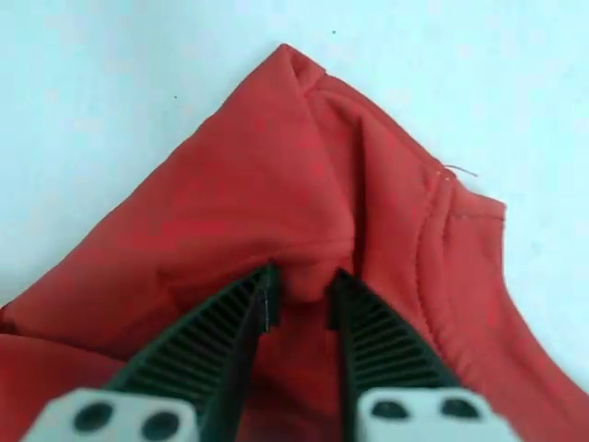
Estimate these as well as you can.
Quick one: depth of the red shirt @ (276, 185) in centimetres? Format: JSON
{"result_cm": 13}

how far between the red shirt @ (276, 185) and pixel (402, 90)
Give it in centimetres. Format: JSON
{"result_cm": 5}

How much distance separates the camera from pixel (460, 61) in centimetres? Format: JSON
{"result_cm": 13}

